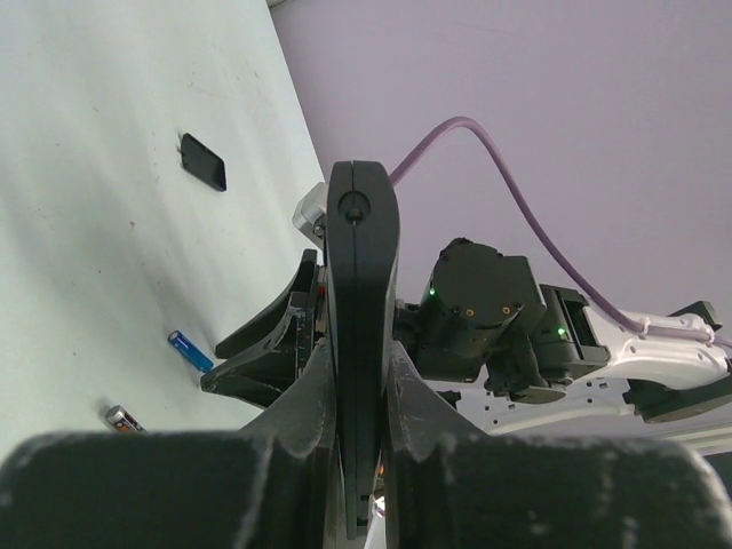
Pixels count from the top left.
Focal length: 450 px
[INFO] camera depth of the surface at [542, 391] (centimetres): 32
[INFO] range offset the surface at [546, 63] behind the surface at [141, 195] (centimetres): 44
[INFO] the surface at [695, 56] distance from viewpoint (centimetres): 72
